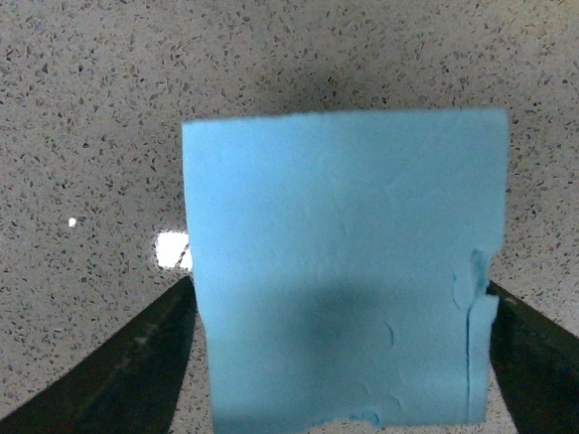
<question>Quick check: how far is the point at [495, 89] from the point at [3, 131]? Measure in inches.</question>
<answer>Estimated: 9.0in.</answer>
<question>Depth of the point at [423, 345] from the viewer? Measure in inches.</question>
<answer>3.1in or so.</answer>
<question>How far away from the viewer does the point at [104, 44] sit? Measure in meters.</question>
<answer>Maybe 0.179m.</answer>
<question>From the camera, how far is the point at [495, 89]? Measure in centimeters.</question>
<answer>Roughly 18.5cm.</answer>
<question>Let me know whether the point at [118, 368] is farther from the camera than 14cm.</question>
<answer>no</answer>
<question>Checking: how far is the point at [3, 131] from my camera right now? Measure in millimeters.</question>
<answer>I'd estimate 181mm.</answer>
